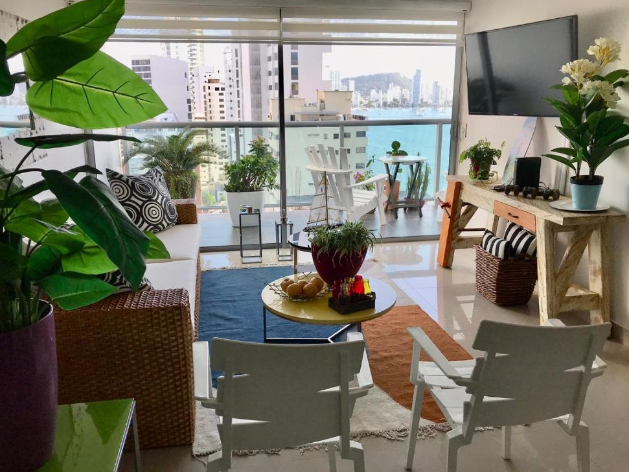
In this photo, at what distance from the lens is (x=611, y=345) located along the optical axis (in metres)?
3.34

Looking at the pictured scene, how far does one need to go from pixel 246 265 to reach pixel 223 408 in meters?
3.23

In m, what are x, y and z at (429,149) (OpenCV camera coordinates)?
(1.16, -0.87, 5.67)

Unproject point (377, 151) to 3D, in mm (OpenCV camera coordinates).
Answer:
(645, -859, 5723)

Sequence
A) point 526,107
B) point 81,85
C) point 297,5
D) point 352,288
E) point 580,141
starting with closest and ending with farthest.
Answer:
point 81,85
point 352,288
point 580,141
point 526,107
point 297,5

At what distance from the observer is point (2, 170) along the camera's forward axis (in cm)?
158

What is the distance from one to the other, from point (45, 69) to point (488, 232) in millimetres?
3403

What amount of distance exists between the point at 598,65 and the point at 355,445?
8.44 ft

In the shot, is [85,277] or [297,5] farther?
[297,5]

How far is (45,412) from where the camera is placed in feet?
4.86

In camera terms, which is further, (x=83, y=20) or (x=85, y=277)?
(x=85, y=277)

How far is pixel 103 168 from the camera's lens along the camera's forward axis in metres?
5.01

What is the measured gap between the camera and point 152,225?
13.3 ft

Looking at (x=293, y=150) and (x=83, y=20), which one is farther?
(x=293, y=150)

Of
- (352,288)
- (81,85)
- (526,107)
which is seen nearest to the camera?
(81,85)

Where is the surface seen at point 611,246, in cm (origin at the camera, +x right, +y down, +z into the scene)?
(180, 6, 341)

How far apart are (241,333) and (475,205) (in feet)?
6.78

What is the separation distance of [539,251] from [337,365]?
2237 mm

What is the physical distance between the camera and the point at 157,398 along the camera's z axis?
7.46 feet

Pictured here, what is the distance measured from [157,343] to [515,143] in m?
3.24

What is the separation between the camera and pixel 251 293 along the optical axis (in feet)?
13.5

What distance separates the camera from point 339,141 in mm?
5505

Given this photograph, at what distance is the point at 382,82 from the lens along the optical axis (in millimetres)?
5272
